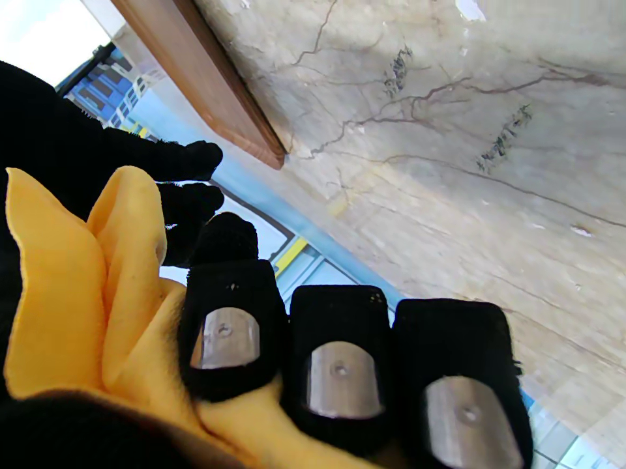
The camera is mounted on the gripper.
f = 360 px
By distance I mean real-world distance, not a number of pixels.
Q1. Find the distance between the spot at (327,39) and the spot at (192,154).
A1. 9.2 cm

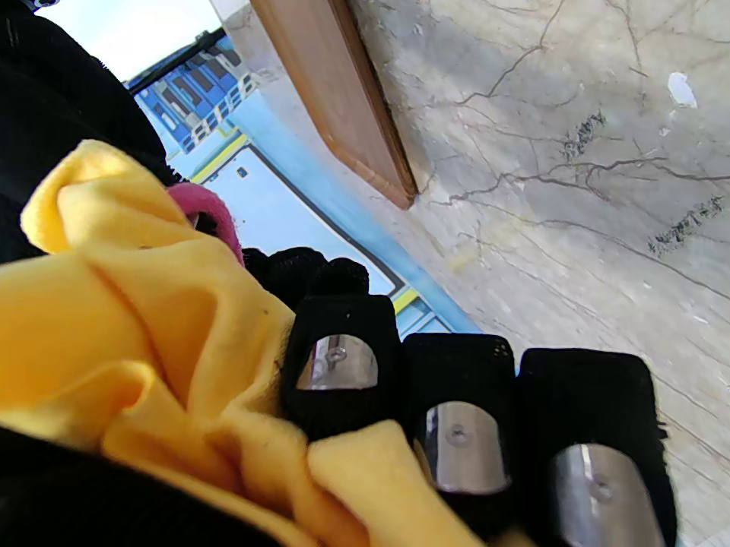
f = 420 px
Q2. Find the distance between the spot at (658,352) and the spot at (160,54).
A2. 111.3 cm

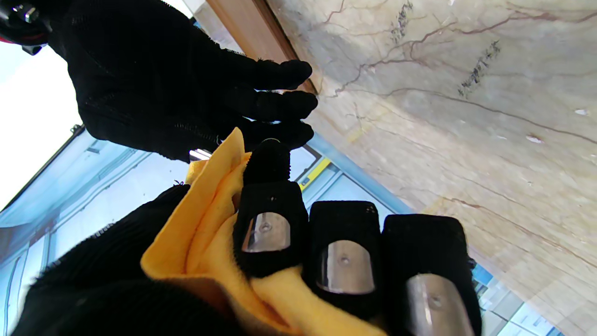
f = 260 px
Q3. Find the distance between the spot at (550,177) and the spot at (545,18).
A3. 10.1 cm

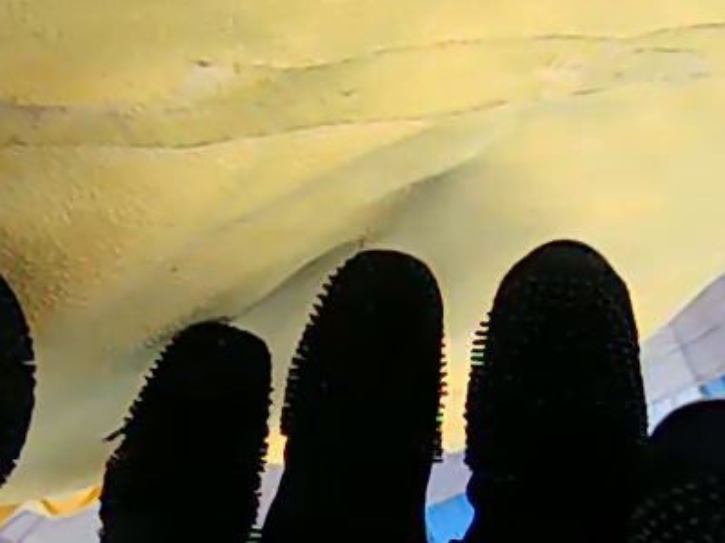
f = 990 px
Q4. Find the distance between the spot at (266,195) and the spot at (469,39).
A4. 2.8 cm

